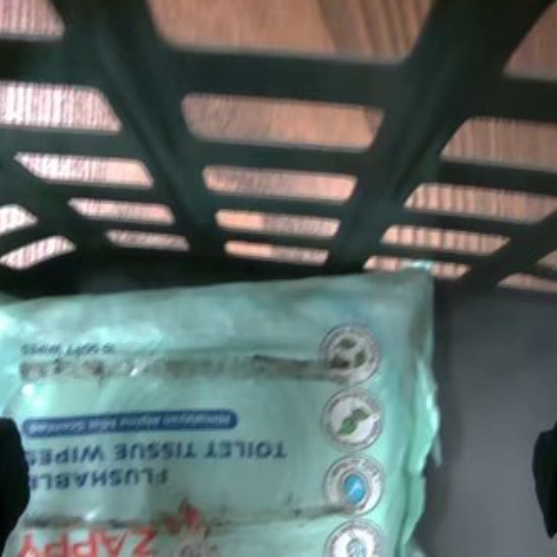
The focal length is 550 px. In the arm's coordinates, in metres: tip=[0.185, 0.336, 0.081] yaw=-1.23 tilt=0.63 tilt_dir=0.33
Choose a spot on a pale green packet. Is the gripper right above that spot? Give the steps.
Pale green packet: pixel (223, 405)
Going straight down, the gripper lands at: (283, 425)
Offset right in the image ~ -0.014 m
Offset up in the image ~ 0.005 m
Image right, in the arm's axes = (cos(yaw), sin(yaw)) = (cos(-1.23), sin(-1.23)) = (0.334, -0.942)
Image up, in the arm's axes = (-sin(yaw), cos(yaw)) = (0.942, 0.334)
Move = offset right * image right + offset up * image up = -0.014 * (0.334, -0.942) + 0.005 * (0.942, 0.334) = (0.000, 0.015) m
New position = tip + move = (0.185, 0.336) + (0.000, 0.015) = (0.185, 0.351) m
Length of the move = sqrt(0.000**2 + 0.015**2) = 0.015 m
Lined up (within 0.02 m)? 0.015 < 0.02, so yes
